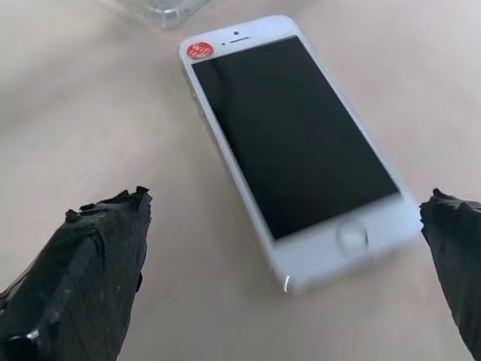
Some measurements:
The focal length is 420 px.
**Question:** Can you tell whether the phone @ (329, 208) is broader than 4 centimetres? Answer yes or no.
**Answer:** Yes

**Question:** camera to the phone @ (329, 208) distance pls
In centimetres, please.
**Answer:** ~13.6 centimetres

